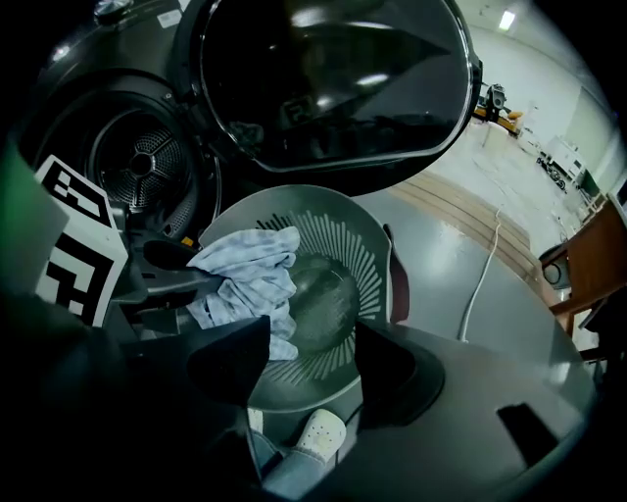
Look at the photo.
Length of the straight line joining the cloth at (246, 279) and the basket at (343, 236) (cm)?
About 20.2 cm apart.

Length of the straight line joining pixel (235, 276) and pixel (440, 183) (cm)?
About 106.7 cm apart.

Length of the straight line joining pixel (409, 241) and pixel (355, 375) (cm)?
About 46.9 cm apart.

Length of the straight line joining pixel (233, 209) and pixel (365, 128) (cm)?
About 27.7 cm apart.

